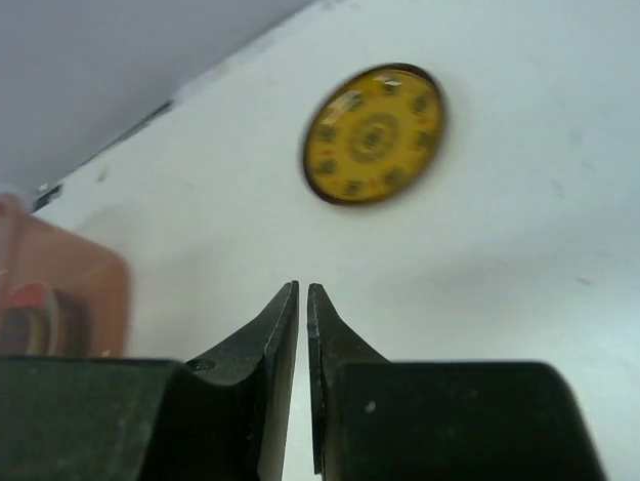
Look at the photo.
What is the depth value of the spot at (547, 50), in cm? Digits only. 33
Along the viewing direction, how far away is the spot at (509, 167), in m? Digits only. 0.31
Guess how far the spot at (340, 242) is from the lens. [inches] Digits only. 15
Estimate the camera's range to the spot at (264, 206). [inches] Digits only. 18
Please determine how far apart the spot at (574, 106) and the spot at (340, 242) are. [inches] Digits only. 9
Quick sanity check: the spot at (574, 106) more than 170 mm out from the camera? Yes.
